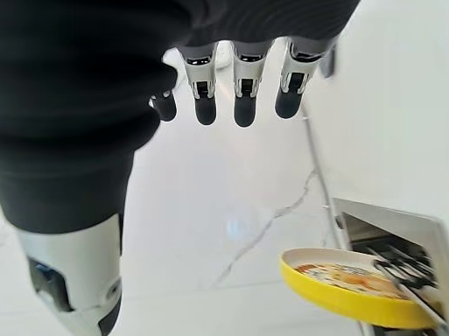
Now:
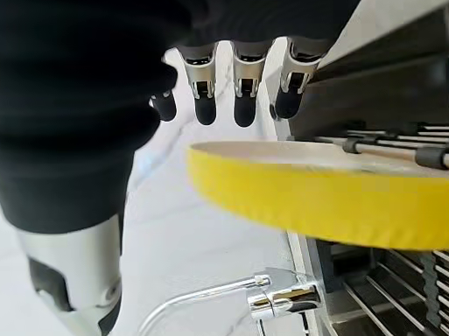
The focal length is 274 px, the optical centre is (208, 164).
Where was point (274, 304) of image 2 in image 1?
out of view
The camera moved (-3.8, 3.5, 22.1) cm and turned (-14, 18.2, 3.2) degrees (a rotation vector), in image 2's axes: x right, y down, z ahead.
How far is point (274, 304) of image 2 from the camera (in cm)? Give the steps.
Match in image 1: out of view, so can't triangulate
Estimated depth ≈ 39.4 cm
